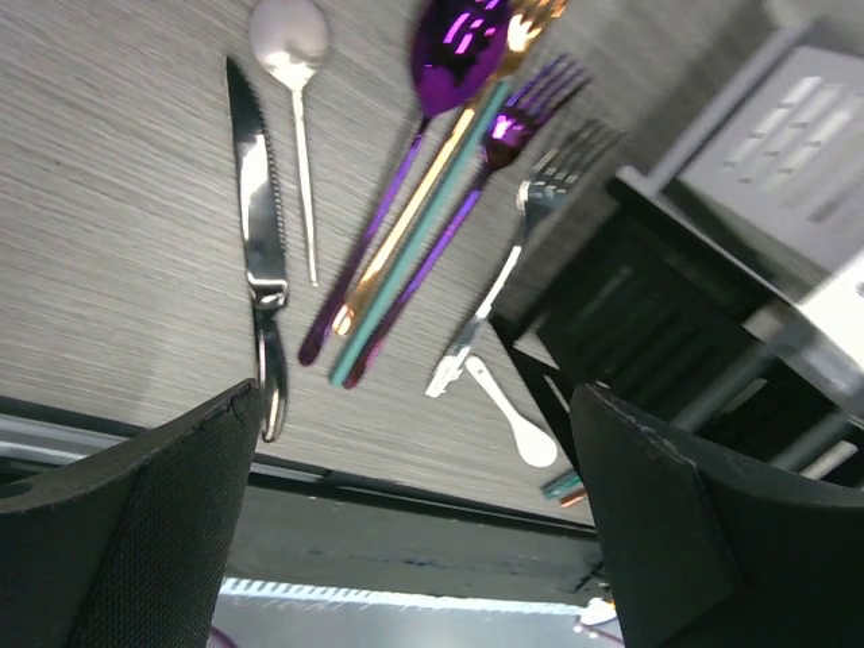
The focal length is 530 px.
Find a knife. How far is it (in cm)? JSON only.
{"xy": [257, 169], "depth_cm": 23.3}
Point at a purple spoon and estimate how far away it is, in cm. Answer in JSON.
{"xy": [461, 39], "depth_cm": 21.3}
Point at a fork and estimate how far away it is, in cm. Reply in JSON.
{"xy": [559, 172], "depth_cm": 27.7}
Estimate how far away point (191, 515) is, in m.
0.101
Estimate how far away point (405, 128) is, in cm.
24.4
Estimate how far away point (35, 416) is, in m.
0.281
